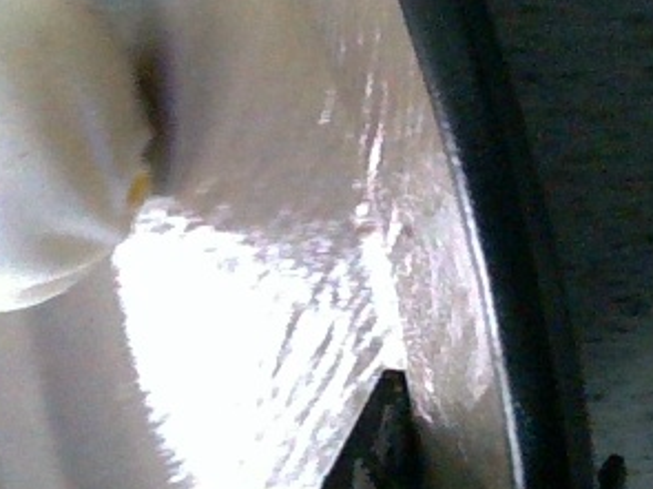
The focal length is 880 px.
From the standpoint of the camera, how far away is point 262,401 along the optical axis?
14.2cm

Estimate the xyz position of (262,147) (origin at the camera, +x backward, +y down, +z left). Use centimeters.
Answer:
(-12.4, -1.4, 0.9)

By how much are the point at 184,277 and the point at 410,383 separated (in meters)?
0.08

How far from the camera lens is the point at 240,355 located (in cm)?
14.6

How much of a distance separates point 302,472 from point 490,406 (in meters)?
0.07

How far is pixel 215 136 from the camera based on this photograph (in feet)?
0.44

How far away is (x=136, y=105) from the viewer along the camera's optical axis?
0.490ft

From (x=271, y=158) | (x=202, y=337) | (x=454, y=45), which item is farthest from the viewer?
(x=202, y=337)

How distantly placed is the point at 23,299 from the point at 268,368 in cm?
4.3

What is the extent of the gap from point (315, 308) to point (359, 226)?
0.068 feet

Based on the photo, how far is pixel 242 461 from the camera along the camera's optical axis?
15.3 cm

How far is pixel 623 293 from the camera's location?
0.13 m

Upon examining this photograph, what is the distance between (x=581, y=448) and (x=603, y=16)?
0.08 m

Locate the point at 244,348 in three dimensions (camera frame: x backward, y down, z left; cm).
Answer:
(-14.4, 1.7, 1.3)

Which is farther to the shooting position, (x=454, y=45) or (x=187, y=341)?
(x=187, y=341)

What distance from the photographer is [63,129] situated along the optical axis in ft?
0.45

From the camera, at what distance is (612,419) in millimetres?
131

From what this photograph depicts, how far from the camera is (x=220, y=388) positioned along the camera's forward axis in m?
0.16

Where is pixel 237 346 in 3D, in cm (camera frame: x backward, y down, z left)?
(-14.6, 1.7, 1.4)

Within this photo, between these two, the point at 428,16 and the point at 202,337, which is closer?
the point at 428,16

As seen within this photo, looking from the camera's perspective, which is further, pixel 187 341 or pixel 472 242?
pixel 187 341

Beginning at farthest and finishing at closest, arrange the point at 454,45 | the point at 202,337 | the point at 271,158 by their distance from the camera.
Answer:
the point at 202,337
the point at 271,158
the point at 454,45
